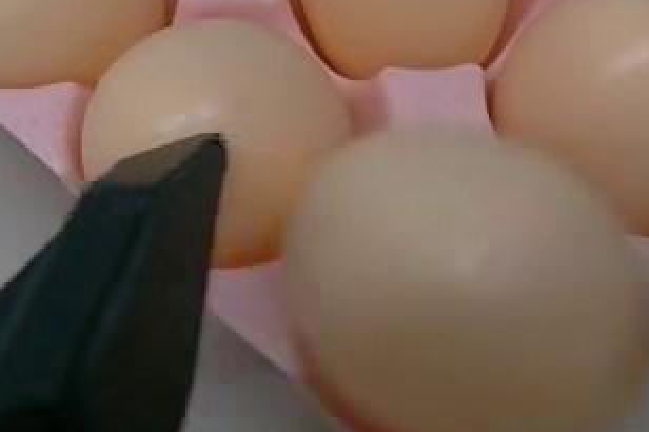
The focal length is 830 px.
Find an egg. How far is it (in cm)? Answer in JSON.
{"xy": [470, 291], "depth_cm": 9.5}
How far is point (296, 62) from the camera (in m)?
0.12
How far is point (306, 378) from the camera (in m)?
0.10
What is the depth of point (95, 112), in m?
0.11
